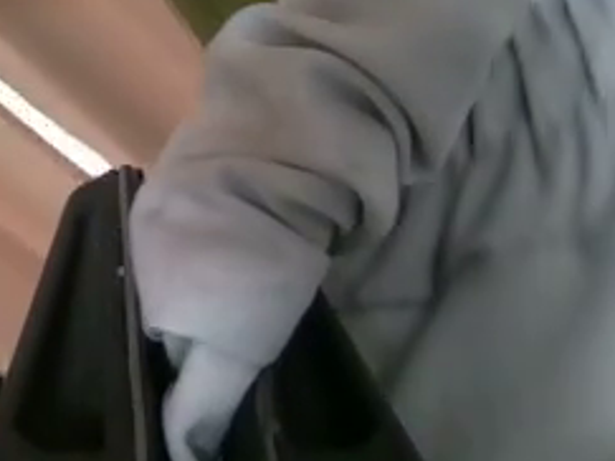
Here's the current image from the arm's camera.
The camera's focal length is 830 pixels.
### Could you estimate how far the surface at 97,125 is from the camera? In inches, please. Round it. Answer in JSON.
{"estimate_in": 29}

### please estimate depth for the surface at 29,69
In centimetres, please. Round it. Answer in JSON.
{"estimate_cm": 66}

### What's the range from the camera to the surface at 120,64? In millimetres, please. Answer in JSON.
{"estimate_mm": 741}

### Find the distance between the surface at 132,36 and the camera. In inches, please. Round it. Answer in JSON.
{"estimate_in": 29}

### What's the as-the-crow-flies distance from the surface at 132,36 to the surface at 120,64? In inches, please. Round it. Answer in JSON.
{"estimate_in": 1}

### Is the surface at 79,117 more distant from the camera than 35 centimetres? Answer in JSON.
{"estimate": true}

